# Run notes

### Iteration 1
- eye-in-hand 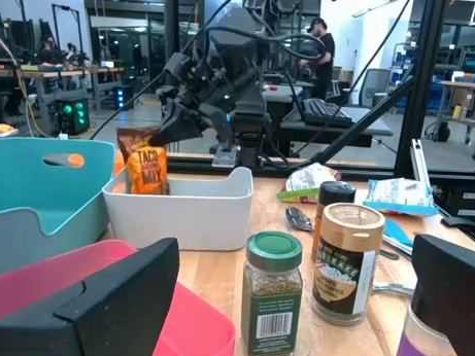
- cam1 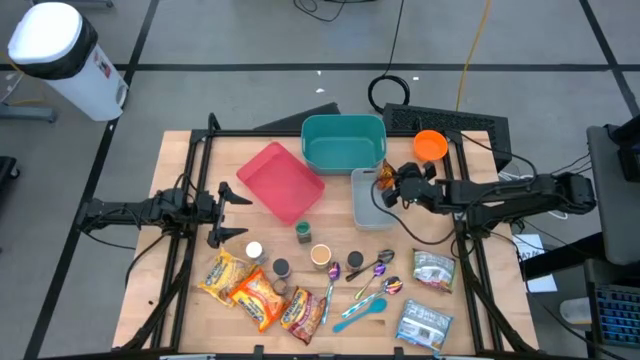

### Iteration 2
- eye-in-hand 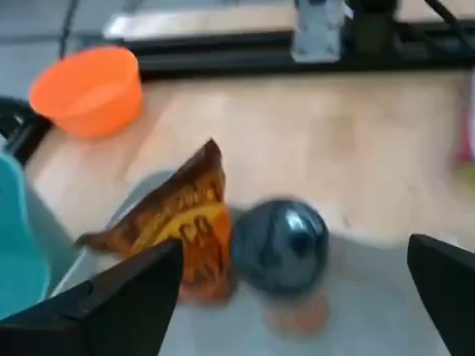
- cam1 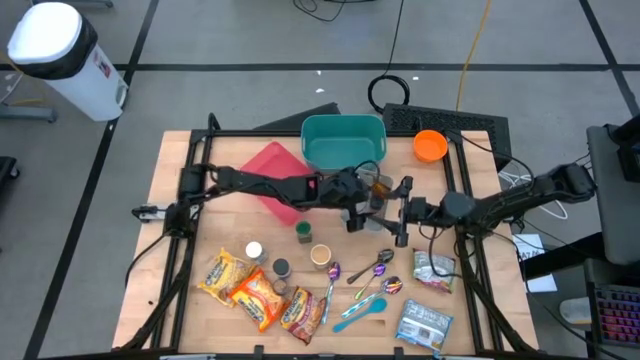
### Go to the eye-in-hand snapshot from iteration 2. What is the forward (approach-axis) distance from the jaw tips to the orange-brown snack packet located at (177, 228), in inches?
Counting only the direction the gripper points, the orange-brown snack packet located at (177, 228) is ahead of the jaw tips by 2.0 in.

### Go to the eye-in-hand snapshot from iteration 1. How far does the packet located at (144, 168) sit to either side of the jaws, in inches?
The lateral shift required before the jaws line up with the packet located at (144, 168) is 7.2 in left.

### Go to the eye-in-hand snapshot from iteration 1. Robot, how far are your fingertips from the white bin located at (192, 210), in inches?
The white bin located at (192, 210) lies roughly 12.9 in from the fingertips.

